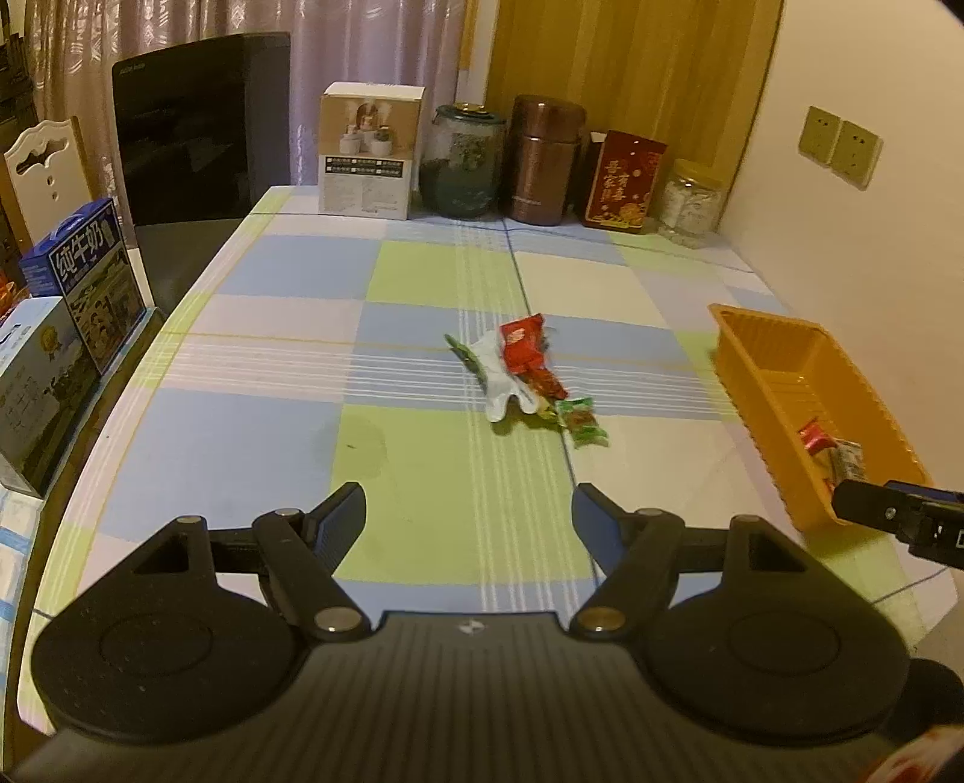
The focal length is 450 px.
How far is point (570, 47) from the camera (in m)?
0.55
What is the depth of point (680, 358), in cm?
45.9
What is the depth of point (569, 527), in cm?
29.8
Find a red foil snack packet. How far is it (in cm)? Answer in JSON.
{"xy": [523, 335], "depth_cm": 40.4}
